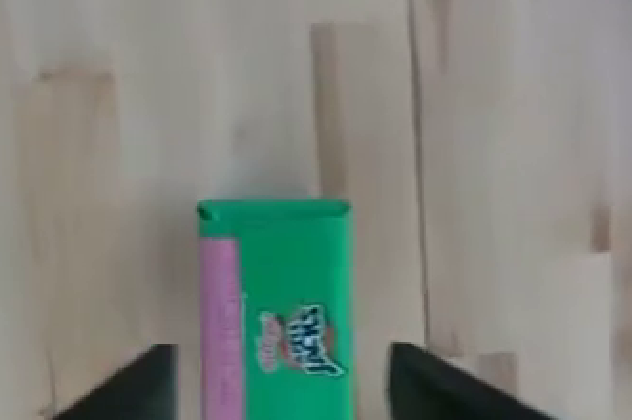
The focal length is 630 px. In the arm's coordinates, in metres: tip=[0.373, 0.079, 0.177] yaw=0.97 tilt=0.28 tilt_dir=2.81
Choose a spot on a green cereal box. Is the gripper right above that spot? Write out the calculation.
Green cereal box: at (273, 243)
Where the gripper would land: (298, 322)
Gap right in the picture ≈ -0.006 m
Gap up in the picture ≈ 0.021 m
Picture right, in the arm's axes = (cos(yaw), sin(yaw)) = (cos(0.97), sin(0.97)) = (0.565, 0.825)
Picture up, in the arm's axes = (-sin(yaw), cos(yaw)) = (-0.825, 0.565)
Move = gap right × picture right + gap up × picture up = -0.006 × (0.565, 0.825) + 0.021 × (-0.825, 0.565) = (-0.021, 0.007) m
New position = tip + move = (0.373, 0.079) + (-0.021, 0.007) = (0.352, 0.086) m
Distance to move = √((-0.021)² + 0.007²) = 0.022 m
Lined up (within 0.02 m)? 0.022 ≥ 0.02, so no
